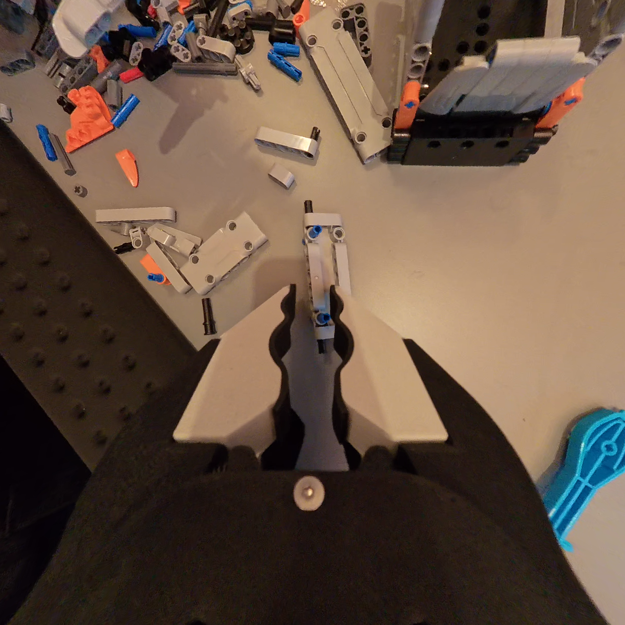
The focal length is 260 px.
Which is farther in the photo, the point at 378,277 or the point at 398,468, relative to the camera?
the point at 378,277

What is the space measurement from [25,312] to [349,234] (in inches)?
8.31

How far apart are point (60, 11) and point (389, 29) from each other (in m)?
0.162

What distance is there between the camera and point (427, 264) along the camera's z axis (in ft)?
0.513

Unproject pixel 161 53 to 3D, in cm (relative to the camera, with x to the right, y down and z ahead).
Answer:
(-9.7, -16.7, 16.9)

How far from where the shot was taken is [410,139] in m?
0.135

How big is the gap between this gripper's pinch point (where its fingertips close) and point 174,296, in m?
0.097

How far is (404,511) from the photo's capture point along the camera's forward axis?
0.047 metres

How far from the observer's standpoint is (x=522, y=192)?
0.149 meters

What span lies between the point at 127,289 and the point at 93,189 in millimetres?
80

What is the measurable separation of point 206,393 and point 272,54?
20.1cm

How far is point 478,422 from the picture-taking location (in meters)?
0.067

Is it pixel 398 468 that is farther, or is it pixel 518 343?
pixel 518 343

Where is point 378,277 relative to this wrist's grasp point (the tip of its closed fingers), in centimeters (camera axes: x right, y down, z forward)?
(4.0, -0.6, 0.7)

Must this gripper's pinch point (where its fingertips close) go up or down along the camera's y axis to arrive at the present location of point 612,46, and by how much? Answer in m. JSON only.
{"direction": "up", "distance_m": 0.084}

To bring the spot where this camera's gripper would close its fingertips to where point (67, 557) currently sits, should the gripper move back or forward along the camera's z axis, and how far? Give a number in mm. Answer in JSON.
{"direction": "back", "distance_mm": 108}

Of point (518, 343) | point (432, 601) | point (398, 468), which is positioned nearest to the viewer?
point (432, 601)

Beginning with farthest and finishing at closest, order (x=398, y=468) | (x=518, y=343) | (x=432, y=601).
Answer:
(x=518, y=343)
(x=398, y=468)
(x=432, y=601)

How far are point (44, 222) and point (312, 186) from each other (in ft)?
0.566

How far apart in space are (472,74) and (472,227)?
79mm

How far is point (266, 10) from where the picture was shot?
0.159 meters

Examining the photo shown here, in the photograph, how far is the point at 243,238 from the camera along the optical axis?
0.534 ft

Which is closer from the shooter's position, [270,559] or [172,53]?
[270,559]

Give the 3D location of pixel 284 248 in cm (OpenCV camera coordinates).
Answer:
(-1.8, -4.1, 16.7)

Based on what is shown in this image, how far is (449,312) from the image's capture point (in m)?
0.155

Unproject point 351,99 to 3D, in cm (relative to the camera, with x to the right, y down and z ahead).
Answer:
(2.3, -12.4, 15.3)

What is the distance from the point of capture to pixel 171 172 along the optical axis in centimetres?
17.5
